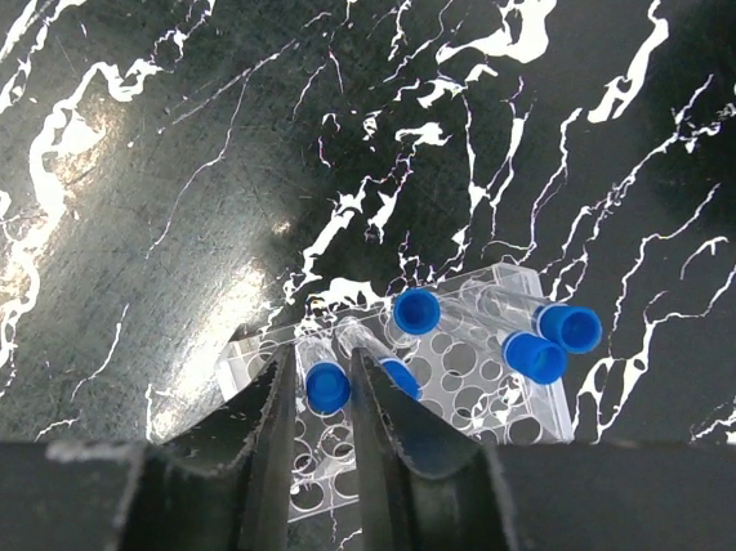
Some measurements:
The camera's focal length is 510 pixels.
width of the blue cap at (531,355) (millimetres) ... 12
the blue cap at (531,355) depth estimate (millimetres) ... 143
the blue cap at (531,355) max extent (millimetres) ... 19
